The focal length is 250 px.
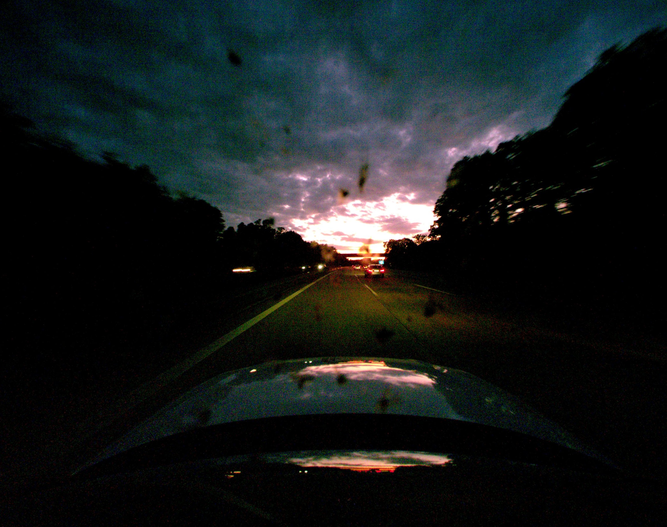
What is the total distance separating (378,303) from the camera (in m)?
9.27

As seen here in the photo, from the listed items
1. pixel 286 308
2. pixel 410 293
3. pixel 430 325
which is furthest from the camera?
pixel 410 293

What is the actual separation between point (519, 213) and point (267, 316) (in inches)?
2290

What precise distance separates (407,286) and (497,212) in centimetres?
5746

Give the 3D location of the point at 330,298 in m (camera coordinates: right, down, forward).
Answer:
(-0.36, 1.56, 10.78)

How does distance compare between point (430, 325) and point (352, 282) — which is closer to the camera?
point (430, 325)

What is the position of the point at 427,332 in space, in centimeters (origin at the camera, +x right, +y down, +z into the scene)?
(193, 150, 540)

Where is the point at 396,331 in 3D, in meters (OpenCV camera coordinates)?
(1.29, 1.50, 5.47)

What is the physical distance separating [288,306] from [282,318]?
80.7 inches

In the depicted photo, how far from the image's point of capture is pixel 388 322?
20.7 ft

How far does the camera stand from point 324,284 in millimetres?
18233

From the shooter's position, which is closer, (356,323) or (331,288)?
(356,323)

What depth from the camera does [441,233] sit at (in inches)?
2745

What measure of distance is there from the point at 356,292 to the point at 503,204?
5280 centimetres

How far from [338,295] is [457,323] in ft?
21.1

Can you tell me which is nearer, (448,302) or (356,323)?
(356,323)

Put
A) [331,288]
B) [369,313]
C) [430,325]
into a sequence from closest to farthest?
[430,325], [369,313], [331,288]

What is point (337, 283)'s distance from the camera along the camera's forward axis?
63.4ft

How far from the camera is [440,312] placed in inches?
300

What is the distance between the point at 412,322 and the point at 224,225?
62.7 meters

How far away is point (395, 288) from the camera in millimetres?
15011

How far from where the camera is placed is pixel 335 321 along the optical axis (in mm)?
6479

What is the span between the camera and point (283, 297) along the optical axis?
11.2 m
